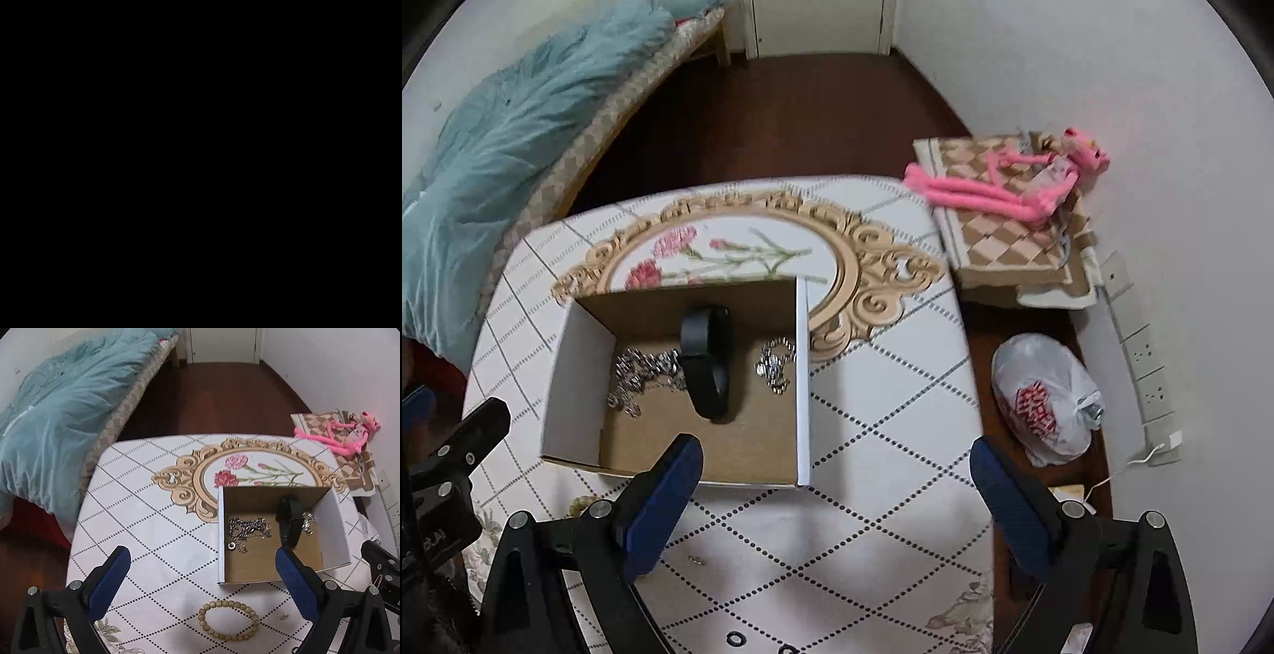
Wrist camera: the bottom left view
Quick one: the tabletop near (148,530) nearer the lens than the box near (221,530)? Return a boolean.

false

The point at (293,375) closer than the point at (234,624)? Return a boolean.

false

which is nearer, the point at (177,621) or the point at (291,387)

The point at (177,621) is the nearer one.

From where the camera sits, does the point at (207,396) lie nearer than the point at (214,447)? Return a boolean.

false

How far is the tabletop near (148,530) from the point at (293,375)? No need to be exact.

~168cm

